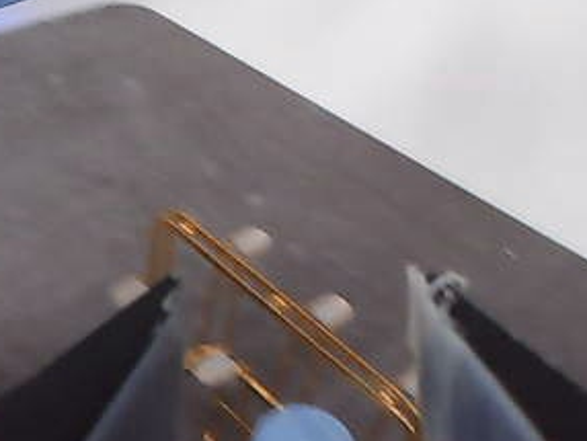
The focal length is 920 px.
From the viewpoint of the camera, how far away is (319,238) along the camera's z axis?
0.889 metres

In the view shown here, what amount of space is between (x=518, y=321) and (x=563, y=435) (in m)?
0.778

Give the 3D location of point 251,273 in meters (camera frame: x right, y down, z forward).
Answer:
(-0.026, 0.032, 0.575)

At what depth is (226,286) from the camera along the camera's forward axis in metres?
0.816

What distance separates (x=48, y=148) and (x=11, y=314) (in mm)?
232

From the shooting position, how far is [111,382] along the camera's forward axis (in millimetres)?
98

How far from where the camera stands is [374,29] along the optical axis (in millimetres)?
998

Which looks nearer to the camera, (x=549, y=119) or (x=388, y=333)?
(x=388, y=333)

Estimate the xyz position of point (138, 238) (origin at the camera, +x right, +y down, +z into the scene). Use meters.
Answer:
(-0.140, 0.016, 0.847)

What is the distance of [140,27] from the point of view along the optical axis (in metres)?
1.162

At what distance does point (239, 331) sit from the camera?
0.780 metres

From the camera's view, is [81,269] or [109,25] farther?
[109,25]

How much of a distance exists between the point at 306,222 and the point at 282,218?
0.025 m

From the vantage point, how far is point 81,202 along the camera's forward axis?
87.2 centimetres

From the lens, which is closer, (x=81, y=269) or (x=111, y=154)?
(x=81, y=269)

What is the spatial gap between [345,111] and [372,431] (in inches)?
17.62

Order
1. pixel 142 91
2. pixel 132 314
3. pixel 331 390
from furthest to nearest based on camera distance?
pixel 142 91, pixel 331 390, pixel 132 314

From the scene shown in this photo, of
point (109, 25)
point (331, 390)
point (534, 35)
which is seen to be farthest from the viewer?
point (109, 25)

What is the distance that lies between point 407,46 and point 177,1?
0.354m

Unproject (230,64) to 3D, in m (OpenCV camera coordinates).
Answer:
(-0.077, -0.192, 1.127)

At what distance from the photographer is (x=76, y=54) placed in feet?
3.555

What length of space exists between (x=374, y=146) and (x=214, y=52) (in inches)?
10.12

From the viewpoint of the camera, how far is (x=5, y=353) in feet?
2.363
